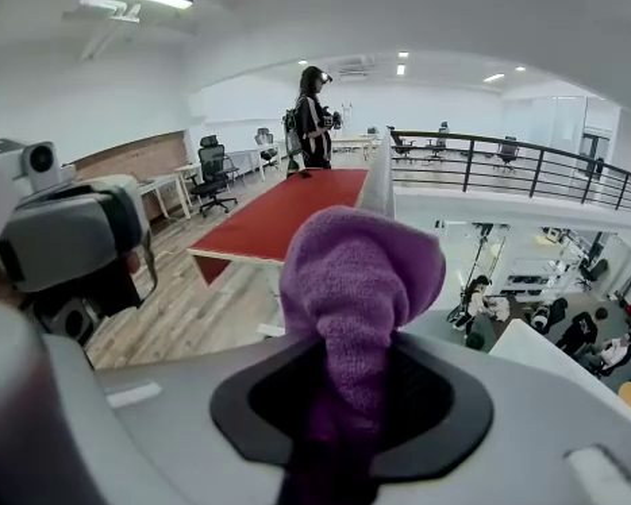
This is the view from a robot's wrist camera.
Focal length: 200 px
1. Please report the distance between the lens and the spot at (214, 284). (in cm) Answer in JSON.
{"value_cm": 177.9}
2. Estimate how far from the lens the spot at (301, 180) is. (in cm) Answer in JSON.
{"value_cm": 138.7}
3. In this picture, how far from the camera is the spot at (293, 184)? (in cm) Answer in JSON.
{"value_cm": 131.9}
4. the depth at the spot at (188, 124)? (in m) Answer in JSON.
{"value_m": 3.146}
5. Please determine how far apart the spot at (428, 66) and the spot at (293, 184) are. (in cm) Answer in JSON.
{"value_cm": 677.7}
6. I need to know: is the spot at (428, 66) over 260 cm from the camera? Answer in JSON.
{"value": true}
